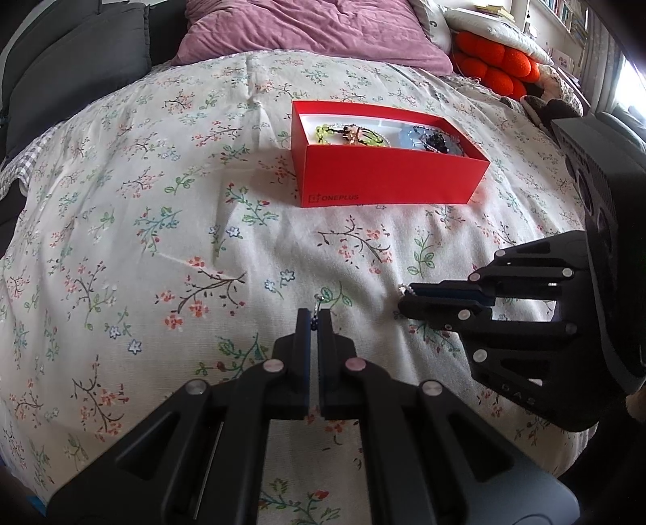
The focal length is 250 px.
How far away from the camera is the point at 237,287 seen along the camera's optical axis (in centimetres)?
14.5

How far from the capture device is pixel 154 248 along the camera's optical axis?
15.7 cm

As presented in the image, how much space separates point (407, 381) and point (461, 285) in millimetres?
65

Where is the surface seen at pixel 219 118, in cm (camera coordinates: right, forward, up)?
(-11.9, 26.8, 17.4)

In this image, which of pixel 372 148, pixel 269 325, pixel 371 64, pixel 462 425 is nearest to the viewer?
pixel 462 425

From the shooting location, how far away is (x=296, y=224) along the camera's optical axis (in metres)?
0.182

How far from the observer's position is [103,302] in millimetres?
126

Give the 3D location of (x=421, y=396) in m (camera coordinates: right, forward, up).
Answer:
(0.034, 0.062, -0.044)

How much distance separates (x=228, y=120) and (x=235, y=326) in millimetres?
252

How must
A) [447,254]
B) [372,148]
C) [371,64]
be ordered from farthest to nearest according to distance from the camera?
[371,64] → [447,254] → [372,148]

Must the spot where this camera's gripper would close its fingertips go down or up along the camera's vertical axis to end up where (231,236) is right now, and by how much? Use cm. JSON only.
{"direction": "up", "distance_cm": 4.7}

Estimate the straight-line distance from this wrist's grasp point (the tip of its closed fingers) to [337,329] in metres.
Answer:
0.020

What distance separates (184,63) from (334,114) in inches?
21.52

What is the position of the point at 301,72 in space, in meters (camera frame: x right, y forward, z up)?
(-0.018, 0.337, 0.307)

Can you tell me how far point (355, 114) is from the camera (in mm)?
222

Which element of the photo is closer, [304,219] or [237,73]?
[304,219]

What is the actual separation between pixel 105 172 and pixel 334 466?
14.43 inches

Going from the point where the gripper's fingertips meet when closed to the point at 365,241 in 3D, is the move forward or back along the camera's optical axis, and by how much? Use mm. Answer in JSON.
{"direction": "forward", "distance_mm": 46}

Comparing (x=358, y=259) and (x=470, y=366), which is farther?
(x=358, y=259)

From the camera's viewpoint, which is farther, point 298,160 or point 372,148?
point 298,160

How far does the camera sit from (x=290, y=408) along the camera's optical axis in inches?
2.58

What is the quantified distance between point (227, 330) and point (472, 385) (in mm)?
156

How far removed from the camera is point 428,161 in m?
0.175

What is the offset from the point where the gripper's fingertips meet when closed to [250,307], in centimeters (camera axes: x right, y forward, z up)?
(-3.6, 1.0, 0.3)

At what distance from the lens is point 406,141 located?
0.206 meters

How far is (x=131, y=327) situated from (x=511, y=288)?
232 millimetres

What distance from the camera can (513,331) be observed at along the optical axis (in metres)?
0.082
